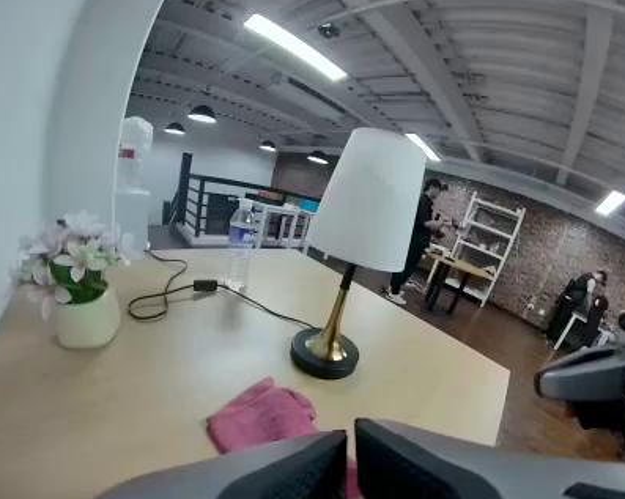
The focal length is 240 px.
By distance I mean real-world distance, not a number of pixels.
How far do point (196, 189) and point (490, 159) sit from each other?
5.65 m

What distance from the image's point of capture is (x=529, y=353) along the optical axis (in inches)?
85.00

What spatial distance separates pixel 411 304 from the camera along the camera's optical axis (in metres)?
3.03

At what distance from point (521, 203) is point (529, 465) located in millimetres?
5640

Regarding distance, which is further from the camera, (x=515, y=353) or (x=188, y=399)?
(x=515, y=353)

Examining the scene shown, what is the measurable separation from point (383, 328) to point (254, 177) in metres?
6.74

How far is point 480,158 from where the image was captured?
3.98 metres

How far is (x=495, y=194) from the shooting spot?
4.17m

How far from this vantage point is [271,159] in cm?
686.9

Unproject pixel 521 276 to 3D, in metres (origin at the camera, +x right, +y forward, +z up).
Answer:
(4.141, 3.632, -0.342)

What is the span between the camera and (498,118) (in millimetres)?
2800

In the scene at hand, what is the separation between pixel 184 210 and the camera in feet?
14.18

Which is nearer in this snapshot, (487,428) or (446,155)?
(487,428)

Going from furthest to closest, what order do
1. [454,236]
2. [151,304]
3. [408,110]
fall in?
[454,236] > [408,110] > [151,304]

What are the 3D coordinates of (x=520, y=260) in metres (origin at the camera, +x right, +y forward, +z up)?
(4.114, 3.697, -0.025)

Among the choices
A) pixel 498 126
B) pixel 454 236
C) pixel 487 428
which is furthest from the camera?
pixel 454 236

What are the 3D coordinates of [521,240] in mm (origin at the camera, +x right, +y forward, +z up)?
(4121, 3707, 396)

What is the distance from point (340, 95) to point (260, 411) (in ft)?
15.86

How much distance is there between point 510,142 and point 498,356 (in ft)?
11.77

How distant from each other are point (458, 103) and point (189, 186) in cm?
448.1

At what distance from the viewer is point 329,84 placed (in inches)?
149.65

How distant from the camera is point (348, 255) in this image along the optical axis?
30.0 centimetres

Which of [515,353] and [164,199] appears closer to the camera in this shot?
[515,353]
